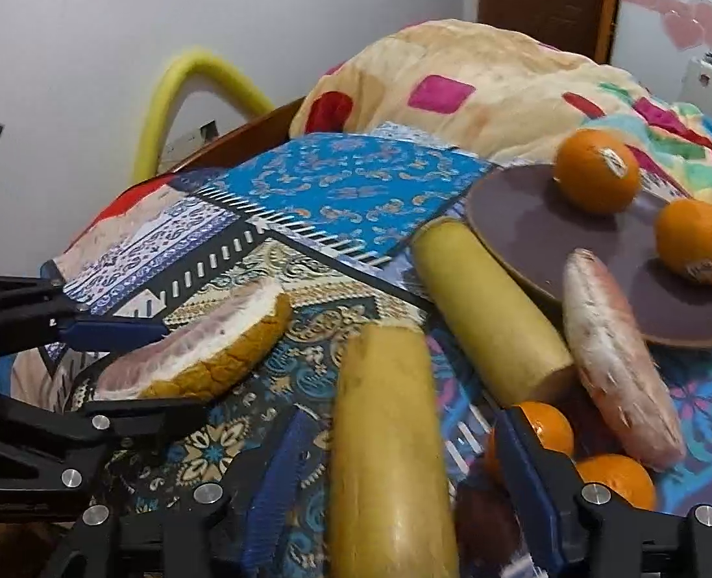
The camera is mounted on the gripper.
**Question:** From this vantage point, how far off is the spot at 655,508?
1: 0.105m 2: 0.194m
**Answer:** 1

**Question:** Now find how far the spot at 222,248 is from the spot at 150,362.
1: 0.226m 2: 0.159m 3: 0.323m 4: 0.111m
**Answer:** 4

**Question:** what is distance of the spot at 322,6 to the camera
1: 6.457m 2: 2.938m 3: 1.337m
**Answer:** 3

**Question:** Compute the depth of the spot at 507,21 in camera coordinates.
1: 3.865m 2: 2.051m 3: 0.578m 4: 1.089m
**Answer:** 2

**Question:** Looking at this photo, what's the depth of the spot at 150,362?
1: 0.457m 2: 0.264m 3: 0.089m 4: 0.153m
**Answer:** 4

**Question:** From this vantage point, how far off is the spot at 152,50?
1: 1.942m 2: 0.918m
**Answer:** 2

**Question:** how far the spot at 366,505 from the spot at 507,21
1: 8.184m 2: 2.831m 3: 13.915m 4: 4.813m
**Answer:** 2

